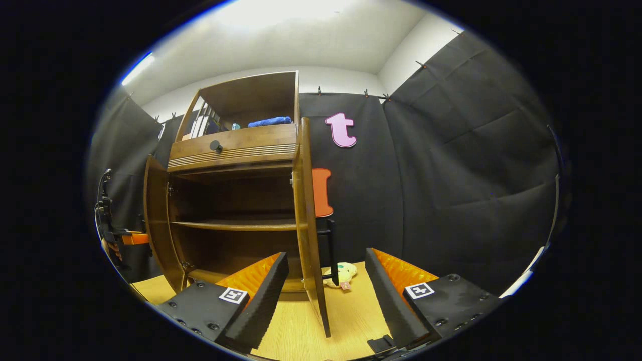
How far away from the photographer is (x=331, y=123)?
93.0 centimetres

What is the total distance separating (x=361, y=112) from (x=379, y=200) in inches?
29.28

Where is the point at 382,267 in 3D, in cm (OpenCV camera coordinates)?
(5.0, 7.0, 10.1)

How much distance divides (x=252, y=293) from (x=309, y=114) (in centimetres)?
110.2

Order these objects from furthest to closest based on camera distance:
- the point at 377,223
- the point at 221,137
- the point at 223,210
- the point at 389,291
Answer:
the point at 377,223, the point at 223,210, the point at 221,137, the point at 389,291

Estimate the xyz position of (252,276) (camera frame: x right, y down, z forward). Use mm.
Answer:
(-53, 73, 88)

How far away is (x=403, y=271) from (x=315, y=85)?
140.0 cm

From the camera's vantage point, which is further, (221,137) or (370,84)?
(370,84)

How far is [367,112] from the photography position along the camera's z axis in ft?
3.10

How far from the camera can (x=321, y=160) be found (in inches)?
36.22

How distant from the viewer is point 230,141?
0.43 metres

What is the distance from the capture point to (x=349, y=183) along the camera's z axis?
3.029 ft

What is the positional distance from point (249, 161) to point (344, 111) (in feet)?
2.80

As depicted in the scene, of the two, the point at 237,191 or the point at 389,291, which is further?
the point at 237,191

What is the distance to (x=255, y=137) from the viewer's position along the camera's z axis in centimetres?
44.6

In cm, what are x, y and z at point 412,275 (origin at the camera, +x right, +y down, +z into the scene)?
(6.7, 6.9, 7.7)

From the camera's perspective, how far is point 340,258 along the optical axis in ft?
2.95

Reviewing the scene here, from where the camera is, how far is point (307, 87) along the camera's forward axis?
37.44 inches

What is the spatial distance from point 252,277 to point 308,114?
108.5 centimetres

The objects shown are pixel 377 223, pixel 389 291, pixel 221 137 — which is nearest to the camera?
pixel 389 291

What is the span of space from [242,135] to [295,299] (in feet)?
2.39

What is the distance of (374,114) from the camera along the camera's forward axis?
94.3cm

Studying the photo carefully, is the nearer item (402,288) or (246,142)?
(402,288)
